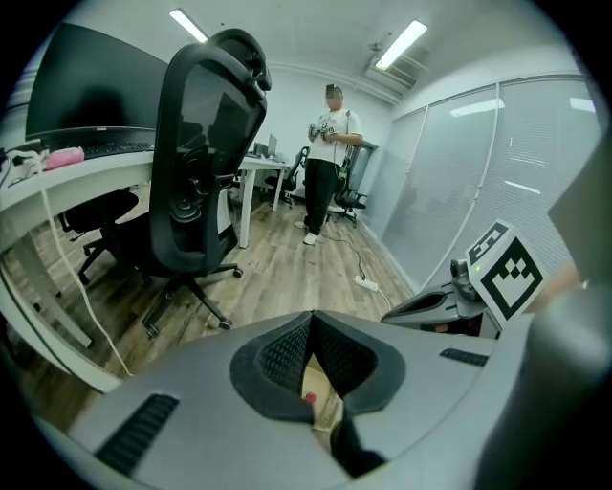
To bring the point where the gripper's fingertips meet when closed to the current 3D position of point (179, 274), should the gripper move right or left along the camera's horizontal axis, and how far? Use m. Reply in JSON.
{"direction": "left", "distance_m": 0.426}

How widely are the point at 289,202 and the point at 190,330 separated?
2.553 m

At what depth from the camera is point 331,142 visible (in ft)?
4.244

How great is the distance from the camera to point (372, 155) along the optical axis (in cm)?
306.2

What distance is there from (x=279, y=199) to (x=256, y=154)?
3.497ft

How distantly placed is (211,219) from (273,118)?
3.162 meters

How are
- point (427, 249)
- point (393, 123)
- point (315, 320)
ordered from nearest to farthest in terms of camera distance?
point (315, 320), point (427, 249), point (393, 123)

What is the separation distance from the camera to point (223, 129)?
0.366m

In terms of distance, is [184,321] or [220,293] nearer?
[184,321]

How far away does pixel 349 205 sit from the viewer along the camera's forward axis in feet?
8.582

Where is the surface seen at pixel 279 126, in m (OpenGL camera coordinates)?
(-0.585, 2.361, -2.491)

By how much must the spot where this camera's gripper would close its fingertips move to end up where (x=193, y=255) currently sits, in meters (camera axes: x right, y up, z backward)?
(-0.391, 0.008, -0.299)

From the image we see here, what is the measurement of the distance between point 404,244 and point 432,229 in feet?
1.474

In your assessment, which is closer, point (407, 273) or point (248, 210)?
point (248, 210)

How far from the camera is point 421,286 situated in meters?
1.271

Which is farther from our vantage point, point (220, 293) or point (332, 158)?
point (332, 158)

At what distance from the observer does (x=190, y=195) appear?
1.256 feet

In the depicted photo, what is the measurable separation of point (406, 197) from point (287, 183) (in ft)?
6.516

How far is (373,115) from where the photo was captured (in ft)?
7.982

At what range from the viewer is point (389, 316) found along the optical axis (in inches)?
6.46

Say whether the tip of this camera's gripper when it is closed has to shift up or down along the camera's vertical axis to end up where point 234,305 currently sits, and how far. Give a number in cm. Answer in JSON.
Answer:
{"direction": "down", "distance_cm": 32.2}

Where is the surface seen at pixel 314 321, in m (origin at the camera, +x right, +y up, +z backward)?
(0.004, -0.059, -0.100)

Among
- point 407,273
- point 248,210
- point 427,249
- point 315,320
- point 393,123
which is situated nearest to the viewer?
point 315,320

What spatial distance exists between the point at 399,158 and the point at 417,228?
1.422 meters

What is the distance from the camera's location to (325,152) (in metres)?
1.349

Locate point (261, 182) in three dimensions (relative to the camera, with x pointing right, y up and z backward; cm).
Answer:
(-107.2, 136.1, -310.6)

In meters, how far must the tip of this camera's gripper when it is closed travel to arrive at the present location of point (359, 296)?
1.141
